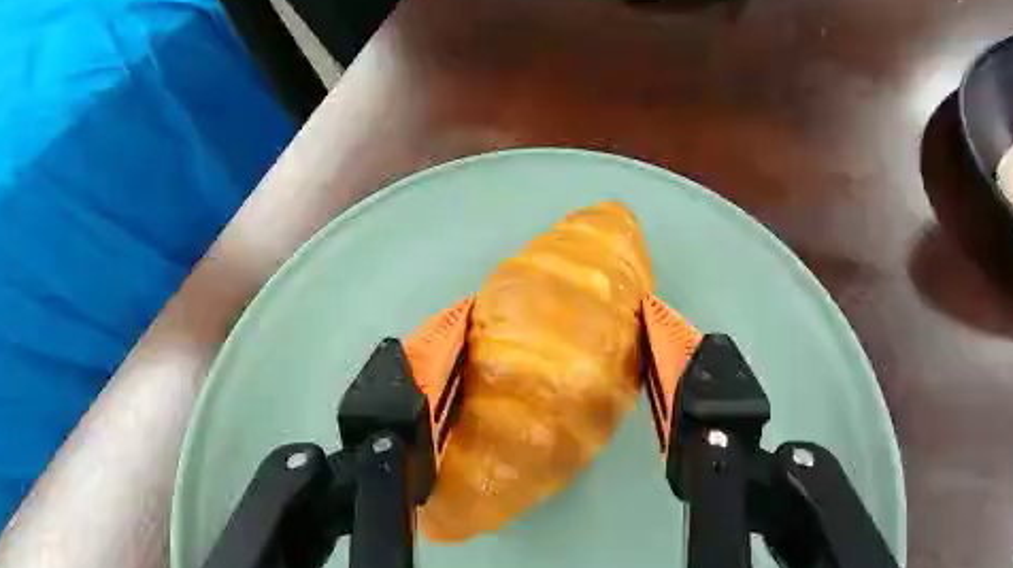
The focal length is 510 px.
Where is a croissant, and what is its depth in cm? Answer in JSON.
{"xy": [547, 369], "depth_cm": 15.3}
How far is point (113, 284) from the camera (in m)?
0.712
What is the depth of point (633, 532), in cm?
17.5
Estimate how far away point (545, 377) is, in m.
0.152
